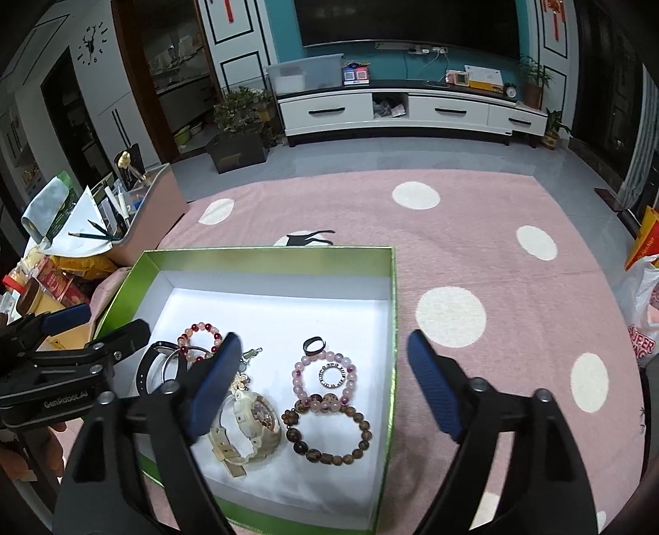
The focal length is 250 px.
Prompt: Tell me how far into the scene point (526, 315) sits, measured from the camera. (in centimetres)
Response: The camera is 20.1 cm from point (526, 315).

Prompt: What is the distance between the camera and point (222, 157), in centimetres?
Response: Maybe 151.5 cm.

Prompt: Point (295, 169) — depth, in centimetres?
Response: 142.7 cm or so.

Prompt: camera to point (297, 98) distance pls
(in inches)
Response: Somewhere near 53.4 in.

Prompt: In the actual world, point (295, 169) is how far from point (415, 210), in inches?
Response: Roughly 48.9 in.

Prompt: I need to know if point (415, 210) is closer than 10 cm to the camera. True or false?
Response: False

